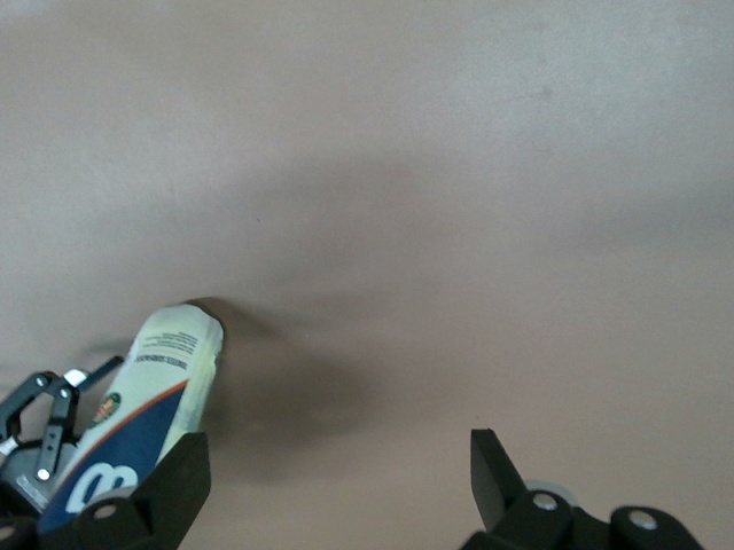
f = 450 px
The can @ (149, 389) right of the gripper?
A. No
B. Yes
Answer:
A
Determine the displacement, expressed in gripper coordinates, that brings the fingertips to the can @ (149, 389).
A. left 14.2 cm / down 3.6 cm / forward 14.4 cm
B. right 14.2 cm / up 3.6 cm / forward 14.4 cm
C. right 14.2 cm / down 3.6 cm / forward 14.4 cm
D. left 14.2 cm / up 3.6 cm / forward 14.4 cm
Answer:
A
